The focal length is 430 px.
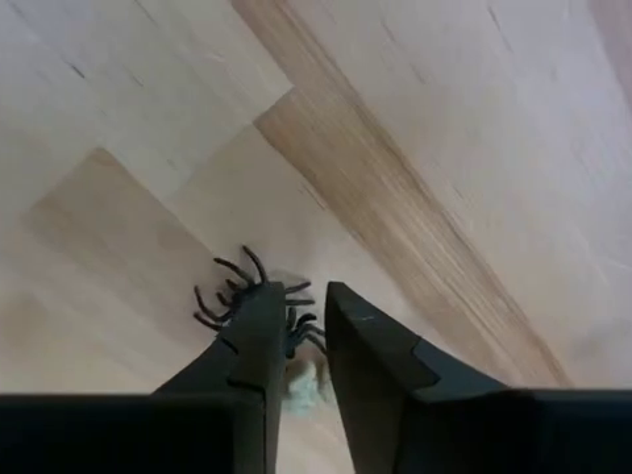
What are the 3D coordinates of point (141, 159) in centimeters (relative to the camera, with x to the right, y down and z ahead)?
(-4.2, -1.9, 10.0)

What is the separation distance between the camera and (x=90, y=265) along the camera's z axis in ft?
0.350

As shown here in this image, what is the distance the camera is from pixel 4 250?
0.100m

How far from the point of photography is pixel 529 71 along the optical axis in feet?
0.378

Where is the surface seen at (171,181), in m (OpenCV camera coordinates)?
(-0.036, -0.014, 0.104)

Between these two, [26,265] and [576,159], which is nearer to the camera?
[26,265]

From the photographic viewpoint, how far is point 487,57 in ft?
0.365

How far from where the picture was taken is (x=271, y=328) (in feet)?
0.260

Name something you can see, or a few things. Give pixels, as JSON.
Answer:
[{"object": "black spider", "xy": [237, 302]}]

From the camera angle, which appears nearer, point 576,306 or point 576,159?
point 576,159

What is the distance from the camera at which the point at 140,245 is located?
108 mm

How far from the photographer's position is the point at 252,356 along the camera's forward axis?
2.68 inches

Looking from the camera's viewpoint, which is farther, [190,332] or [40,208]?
[190,332]

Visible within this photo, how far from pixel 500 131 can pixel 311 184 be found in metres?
0.053

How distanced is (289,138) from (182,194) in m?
0.030

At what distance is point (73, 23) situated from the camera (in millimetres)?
86

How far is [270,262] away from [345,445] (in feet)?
0.254

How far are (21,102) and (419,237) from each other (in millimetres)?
107
